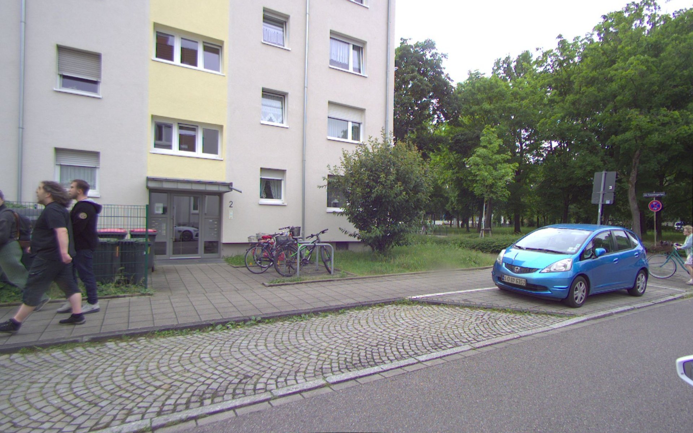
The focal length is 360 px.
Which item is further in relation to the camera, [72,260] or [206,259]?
[206,259]

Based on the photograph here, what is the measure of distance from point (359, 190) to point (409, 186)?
183 centimetres

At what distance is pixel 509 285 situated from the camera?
23.3 feet

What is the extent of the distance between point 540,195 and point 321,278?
2818 centimetres

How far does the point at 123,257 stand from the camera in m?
6.56

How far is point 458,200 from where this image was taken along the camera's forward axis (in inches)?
1461

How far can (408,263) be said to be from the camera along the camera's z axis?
10.0m

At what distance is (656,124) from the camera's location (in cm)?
2045

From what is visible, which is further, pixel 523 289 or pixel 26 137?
pixel 26 137

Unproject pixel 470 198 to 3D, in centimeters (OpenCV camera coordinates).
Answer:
(1334, -217, 3922)

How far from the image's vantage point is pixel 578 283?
22.1ft

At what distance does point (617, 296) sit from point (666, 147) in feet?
65.8

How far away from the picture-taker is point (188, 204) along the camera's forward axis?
44.3 feet

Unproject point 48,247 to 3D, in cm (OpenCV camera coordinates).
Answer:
(-373, 34, 441)

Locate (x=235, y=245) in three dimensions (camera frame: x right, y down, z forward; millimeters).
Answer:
(-3947, 893, 12394)

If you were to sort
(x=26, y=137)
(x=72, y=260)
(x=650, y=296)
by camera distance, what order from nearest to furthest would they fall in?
(x=72, y=260) < (x=650, y=296) < (x=26, y=137)

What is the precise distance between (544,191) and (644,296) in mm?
23554

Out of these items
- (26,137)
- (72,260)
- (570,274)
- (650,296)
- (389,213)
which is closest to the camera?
(72,260)

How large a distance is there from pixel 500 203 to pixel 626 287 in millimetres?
29335

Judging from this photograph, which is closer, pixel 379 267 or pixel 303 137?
pixel 379 267

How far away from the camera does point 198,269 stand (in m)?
9.21

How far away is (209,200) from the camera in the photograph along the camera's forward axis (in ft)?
44.7

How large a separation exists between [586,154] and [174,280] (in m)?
29.0
